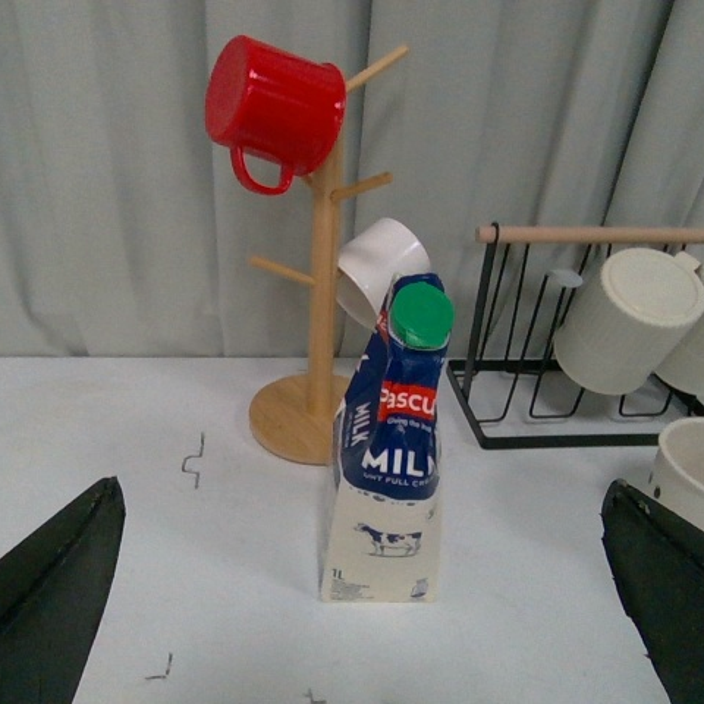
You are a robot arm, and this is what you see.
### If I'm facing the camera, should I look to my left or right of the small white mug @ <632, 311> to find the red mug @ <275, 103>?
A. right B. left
A.

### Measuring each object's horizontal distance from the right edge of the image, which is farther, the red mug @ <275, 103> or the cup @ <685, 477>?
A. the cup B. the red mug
B.

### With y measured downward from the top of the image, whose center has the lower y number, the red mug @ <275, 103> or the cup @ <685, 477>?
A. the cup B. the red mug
B.

